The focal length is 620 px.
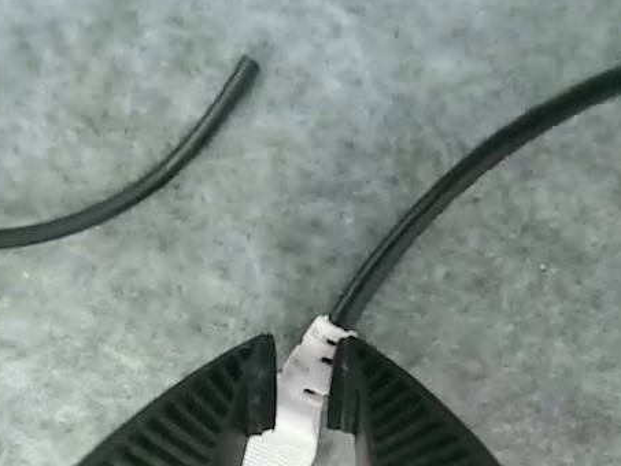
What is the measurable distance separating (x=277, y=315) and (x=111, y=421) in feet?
0.141

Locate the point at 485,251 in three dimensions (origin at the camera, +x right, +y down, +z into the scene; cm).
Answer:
(3.5, 0.4, 12.1)

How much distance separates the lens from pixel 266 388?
0.365ft

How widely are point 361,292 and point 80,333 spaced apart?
0.189 ft

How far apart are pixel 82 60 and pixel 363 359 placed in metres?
0.073

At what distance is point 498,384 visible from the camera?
0.129m

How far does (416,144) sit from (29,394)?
0.309 ft

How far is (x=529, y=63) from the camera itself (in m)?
0.112

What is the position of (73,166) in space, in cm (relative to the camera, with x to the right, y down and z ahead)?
(-4.4, -1.2, 11.7)

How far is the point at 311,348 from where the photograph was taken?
124 millimetres

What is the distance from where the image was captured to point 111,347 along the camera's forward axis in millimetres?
127

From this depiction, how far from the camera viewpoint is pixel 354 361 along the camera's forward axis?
113 millimetres

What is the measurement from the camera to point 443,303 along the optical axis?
0.407 feet

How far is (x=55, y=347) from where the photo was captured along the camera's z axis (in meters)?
0.127

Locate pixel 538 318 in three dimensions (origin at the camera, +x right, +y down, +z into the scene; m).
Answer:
(0.046, 0.017, 0.125)

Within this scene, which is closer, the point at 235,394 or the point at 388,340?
the point at 235,394

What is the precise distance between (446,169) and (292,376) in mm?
50

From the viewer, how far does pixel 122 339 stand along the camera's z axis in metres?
0.126

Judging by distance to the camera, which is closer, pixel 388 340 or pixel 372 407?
pixel 372 407
